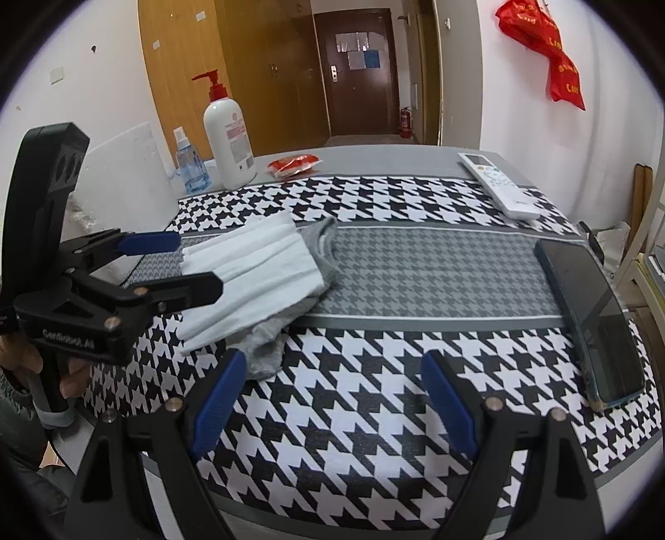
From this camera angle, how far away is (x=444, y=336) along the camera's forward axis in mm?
144

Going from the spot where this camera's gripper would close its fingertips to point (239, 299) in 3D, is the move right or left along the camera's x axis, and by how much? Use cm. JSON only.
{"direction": "left", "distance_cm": 6.1}

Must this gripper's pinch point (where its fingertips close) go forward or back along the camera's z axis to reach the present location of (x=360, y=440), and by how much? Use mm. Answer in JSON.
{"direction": "back", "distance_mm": 21}

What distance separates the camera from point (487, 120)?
33.38 inches

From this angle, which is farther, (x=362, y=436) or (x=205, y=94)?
(x=205, y=94)

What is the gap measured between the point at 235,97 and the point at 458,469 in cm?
160.0

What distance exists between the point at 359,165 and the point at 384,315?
0.894 ft

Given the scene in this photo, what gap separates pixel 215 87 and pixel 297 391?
1.277ft

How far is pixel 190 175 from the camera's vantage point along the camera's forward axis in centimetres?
37.2

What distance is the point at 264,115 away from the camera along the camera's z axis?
1.434m

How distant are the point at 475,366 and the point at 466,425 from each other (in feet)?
0.245

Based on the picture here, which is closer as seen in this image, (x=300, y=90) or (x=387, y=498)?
(x=387, y=498)

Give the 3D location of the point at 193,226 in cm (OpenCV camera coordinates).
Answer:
(-18.3, -7.4, 29.3)

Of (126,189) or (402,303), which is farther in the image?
(126,189)

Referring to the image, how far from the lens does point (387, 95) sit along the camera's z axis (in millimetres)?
2793

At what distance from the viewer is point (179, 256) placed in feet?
0.808

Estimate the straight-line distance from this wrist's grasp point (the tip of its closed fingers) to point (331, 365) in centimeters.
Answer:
1.6

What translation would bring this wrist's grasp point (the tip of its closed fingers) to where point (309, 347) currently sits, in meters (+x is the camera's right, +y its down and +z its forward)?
(-0.016, 0.003, 0.022)

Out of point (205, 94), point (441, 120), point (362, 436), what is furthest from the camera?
point (441, 120)

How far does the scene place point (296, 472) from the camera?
9.9cm

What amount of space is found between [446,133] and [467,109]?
1.650ft

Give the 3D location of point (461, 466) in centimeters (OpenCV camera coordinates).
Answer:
(6.3, 9.0, 8.8)

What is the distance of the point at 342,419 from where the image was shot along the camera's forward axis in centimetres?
11.8

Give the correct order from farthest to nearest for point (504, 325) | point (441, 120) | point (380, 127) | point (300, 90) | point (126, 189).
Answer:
point (380, 127)
point (300, 90)
point (441, 120)
point (126, 189)
point (504, 325)

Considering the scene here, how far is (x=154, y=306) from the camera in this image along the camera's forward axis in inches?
3.77

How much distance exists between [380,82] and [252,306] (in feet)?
12.497

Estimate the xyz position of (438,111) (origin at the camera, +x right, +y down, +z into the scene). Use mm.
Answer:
(1057, -1715, 1963)
